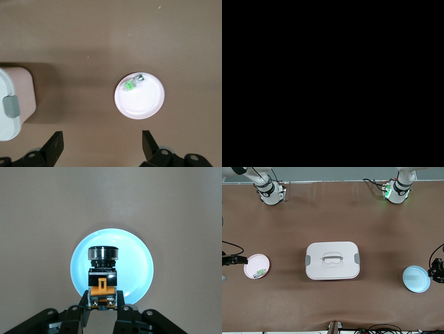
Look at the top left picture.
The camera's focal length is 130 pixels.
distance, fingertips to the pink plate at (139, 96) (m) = 0.375
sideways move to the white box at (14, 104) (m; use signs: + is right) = -0.269
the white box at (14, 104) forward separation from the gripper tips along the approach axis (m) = 0.220
